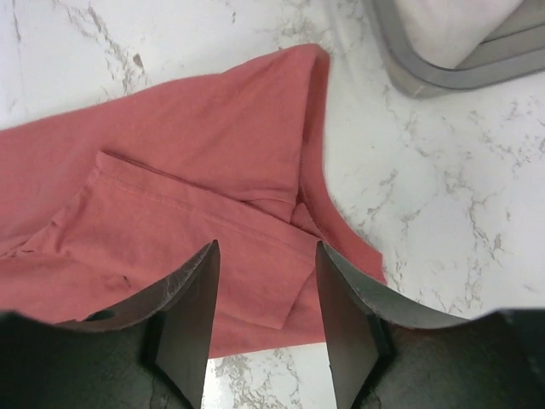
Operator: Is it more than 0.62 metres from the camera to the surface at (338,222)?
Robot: No
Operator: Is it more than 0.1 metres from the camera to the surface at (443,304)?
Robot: Yes
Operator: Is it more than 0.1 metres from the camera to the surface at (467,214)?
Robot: Yes
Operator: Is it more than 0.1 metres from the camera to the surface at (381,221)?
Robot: Yes
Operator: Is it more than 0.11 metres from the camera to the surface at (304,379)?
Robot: Yes
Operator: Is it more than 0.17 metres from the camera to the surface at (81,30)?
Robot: Yes
